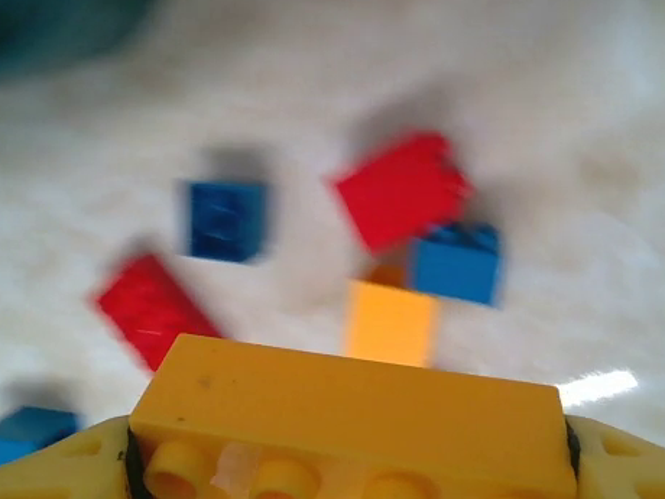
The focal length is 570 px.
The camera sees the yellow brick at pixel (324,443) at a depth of 7.2 cm.
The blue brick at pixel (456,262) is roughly 3.1 cm across.
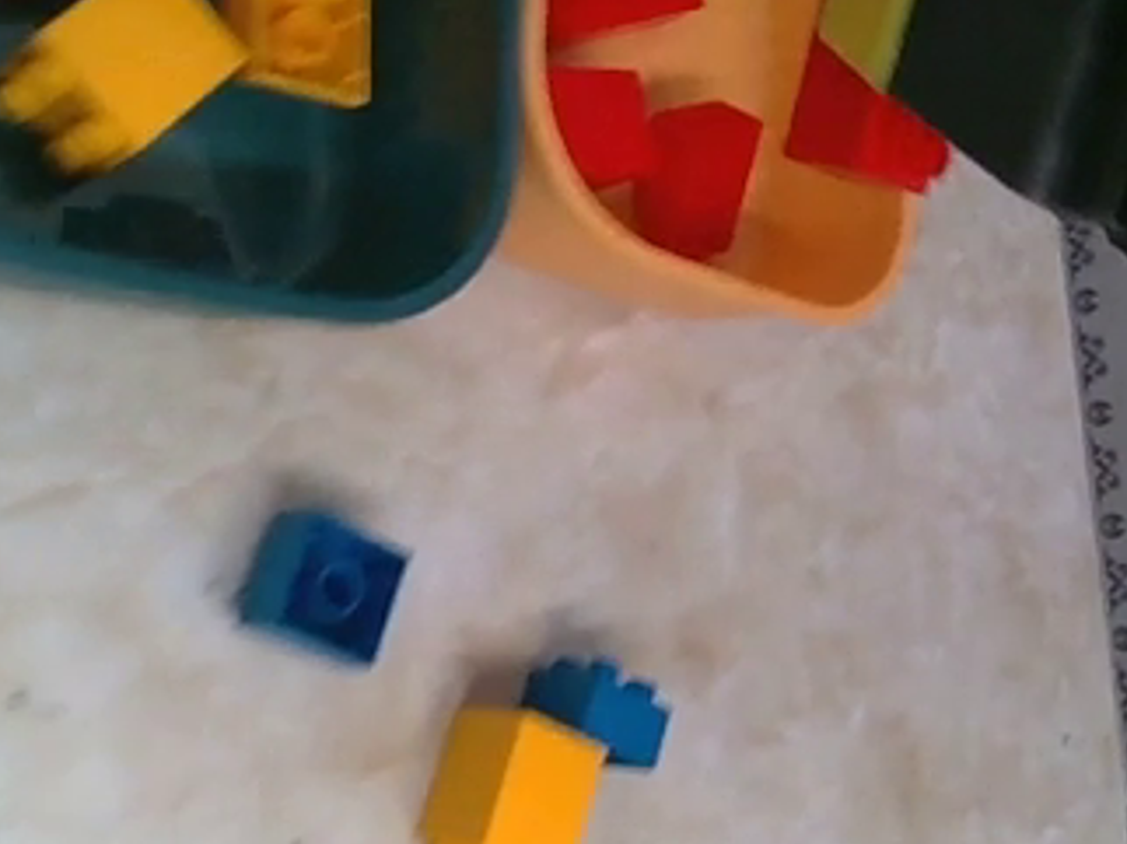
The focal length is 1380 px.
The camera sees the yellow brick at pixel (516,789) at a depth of 36.4 cm.
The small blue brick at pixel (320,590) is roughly 3.7 cm across.
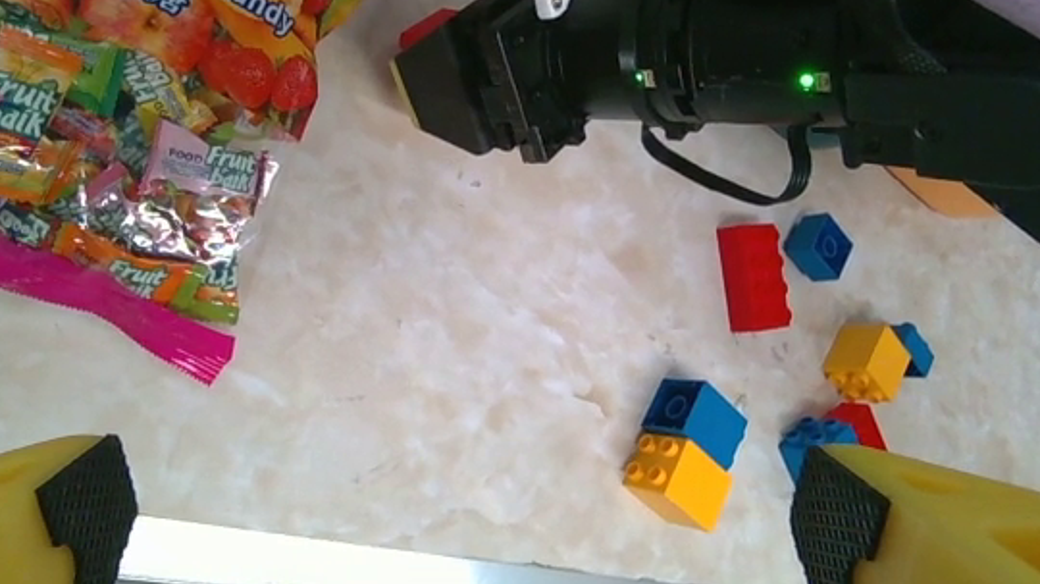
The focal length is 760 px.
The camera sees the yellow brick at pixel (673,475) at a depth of 37.8 cm.
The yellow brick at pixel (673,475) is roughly 5.1 cm across.
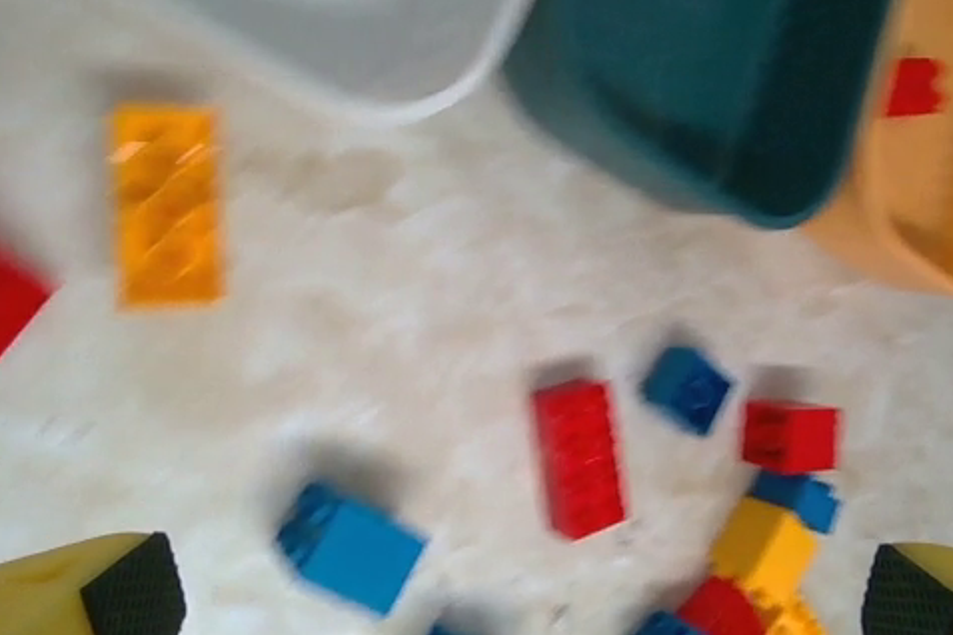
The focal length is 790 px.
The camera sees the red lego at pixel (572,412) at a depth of 33.3 cm.
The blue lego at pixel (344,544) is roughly 3.1 cm across.
